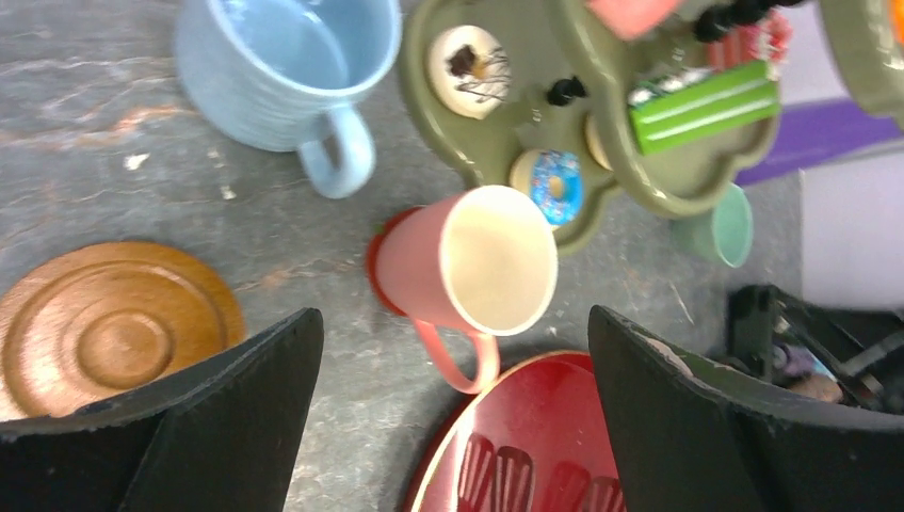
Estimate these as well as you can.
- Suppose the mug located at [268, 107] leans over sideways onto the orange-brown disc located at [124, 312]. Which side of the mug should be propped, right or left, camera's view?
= left
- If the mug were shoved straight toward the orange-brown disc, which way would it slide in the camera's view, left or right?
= left
